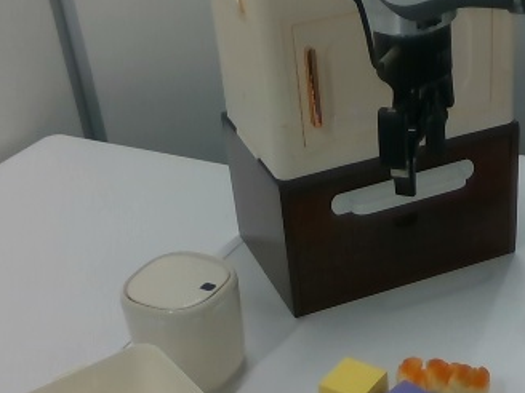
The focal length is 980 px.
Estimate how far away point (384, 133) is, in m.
0.938
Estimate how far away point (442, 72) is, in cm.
94.0
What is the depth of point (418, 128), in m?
0.961
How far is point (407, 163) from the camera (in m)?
0.964
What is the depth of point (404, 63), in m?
0.926
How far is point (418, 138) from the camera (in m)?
0.960
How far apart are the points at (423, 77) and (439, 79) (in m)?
0.018
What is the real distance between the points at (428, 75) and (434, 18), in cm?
6.2
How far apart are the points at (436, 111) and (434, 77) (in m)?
0.084
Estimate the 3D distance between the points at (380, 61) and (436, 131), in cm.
13.5
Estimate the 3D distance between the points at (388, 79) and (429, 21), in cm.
7.9
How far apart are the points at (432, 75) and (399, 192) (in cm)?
12.4
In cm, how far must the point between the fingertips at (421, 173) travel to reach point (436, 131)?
5.2
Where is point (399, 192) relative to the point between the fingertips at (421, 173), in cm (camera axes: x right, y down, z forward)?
-2.7, 2.3, -4.3
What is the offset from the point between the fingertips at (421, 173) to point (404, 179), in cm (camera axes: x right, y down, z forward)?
-2.3, 1.1, -5.5
